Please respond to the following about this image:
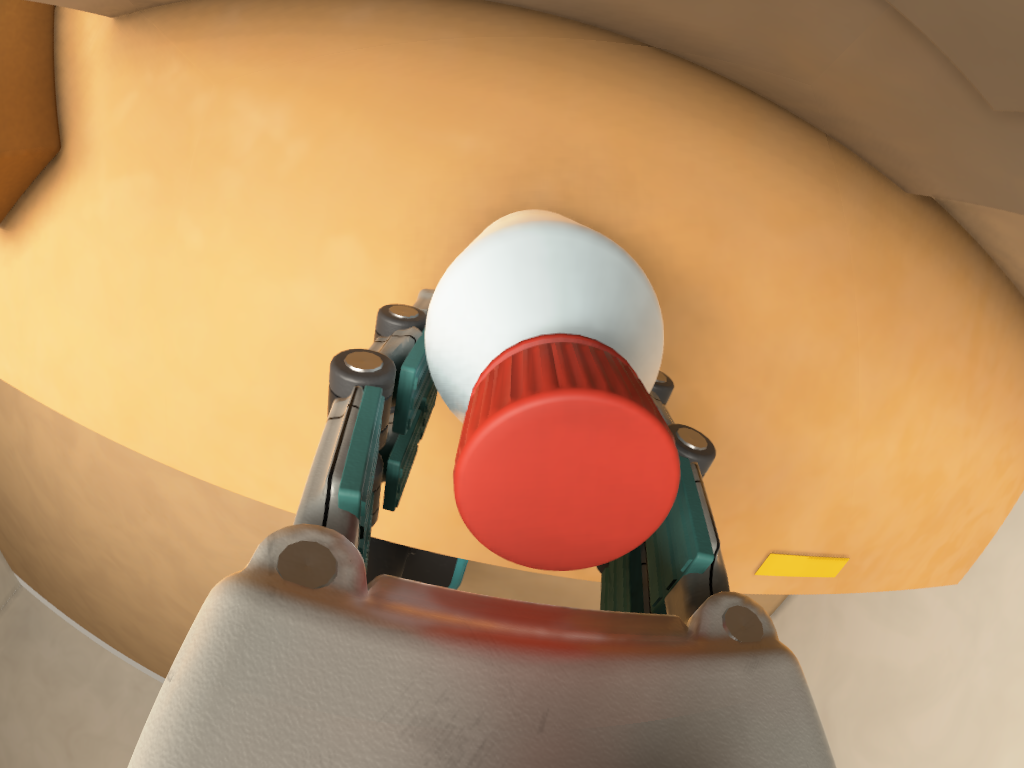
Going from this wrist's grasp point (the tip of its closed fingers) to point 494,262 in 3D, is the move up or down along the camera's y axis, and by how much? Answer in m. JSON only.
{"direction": "up", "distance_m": 0.027}

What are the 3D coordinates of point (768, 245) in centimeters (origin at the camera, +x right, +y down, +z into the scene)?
(12.4, -6.7, 18.2)

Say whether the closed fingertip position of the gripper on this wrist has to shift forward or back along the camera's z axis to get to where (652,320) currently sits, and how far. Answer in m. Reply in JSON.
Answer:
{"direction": "back", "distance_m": 0.062}

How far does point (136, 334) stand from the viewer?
0.673ft

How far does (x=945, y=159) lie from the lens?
0.100 meters

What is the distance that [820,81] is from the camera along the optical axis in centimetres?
10.9

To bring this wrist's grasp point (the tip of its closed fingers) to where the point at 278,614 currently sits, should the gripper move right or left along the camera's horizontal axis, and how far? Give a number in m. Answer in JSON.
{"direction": "left", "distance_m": 0.025}

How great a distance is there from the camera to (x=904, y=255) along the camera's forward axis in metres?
0.177

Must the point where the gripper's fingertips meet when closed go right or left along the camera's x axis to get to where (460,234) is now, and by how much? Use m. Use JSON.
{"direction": "left", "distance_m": 0.023}

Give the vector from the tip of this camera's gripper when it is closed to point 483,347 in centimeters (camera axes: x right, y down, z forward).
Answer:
(-0.5, -1.0, -7.4)

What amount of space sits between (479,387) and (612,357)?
19 millimetres

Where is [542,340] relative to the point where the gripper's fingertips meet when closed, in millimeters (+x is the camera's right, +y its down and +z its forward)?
(4, -10, -87)

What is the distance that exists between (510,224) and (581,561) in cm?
7.1

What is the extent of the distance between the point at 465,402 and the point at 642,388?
0.128 feet

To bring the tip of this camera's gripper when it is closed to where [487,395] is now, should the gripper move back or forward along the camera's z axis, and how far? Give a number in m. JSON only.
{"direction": "back", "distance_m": 0.095}

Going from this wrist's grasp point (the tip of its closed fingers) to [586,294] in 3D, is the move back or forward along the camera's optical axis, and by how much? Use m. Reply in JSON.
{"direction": "back", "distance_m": 0.074}

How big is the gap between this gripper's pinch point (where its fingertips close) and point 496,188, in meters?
0.092

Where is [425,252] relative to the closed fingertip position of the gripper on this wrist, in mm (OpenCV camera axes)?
(-39, -62, 40)

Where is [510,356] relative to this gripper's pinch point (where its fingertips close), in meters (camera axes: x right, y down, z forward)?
(0.000, -0.007, -0.089)

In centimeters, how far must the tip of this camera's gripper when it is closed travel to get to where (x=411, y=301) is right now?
8.0
